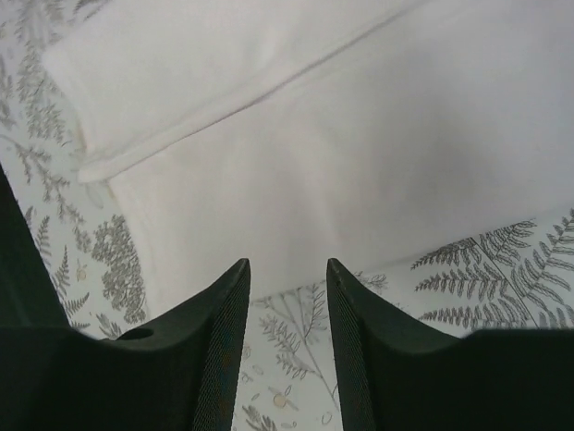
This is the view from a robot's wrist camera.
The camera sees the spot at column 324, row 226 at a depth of 22 cm.
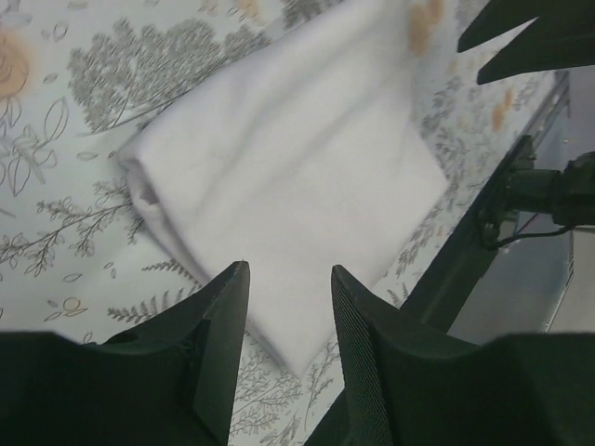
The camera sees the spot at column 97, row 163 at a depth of 18 cm.
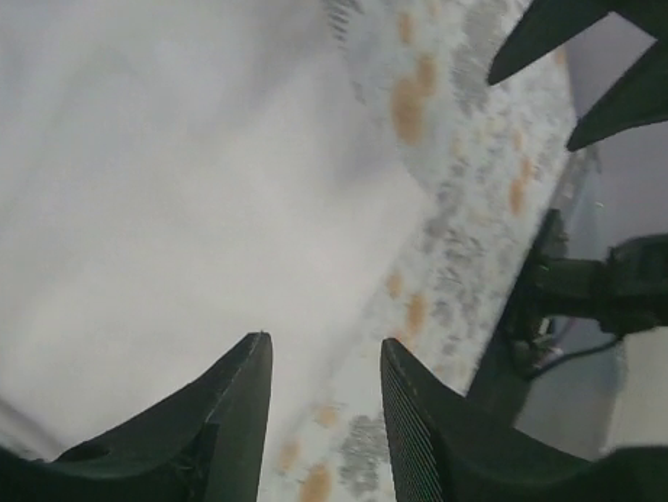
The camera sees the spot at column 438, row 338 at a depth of 44 cm.
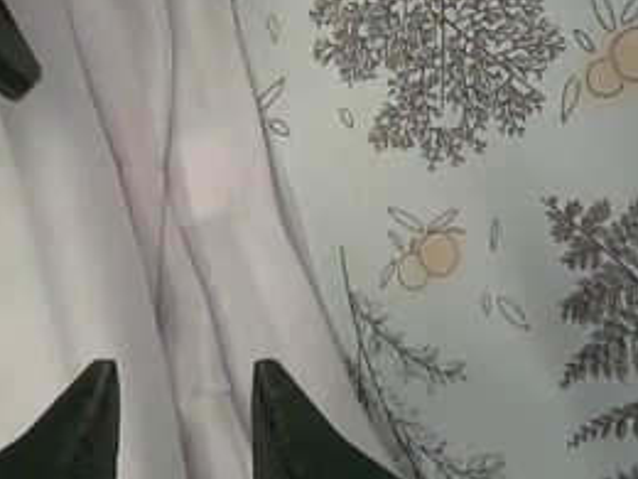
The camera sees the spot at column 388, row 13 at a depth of 24 cm.
